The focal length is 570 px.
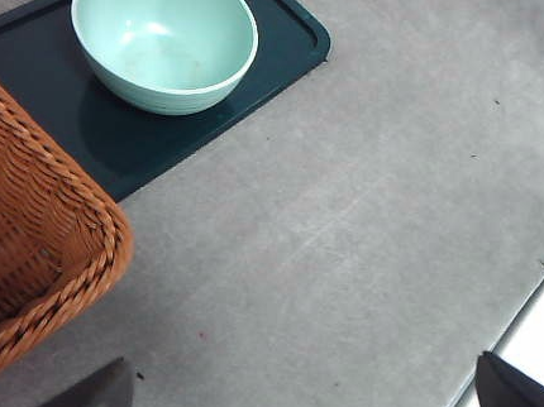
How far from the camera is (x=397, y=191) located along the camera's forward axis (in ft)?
1.48

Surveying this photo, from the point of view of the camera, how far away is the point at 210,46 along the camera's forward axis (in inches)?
17.58

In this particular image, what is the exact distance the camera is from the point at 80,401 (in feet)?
0.33

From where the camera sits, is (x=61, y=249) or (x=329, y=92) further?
(x=329, y=92)

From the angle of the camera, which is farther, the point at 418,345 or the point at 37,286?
the point at 418,345

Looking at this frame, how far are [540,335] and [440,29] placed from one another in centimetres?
30.3

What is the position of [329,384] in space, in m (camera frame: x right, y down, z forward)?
(0.037, 0.117, 0.363)

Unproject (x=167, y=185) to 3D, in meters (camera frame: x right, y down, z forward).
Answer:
(-0.072, -0.013, 0.406)

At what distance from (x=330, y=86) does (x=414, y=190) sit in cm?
11.3

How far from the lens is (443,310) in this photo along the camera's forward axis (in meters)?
0.41

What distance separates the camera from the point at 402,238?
430mm

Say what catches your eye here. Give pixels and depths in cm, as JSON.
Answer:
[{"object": "basket", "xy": [8, 220], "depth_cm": 36.0}]

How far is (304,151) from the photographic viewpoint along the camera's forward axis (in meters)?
0.45

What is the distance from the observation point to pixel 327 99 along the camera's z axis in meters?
0.48

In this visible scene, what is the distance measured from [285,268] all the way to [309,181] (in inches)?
3.00

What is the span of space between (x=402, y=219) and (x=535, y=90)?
0.730ft

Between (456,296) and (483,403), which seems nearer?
(483,403)

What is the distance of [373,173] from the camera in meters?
0.45
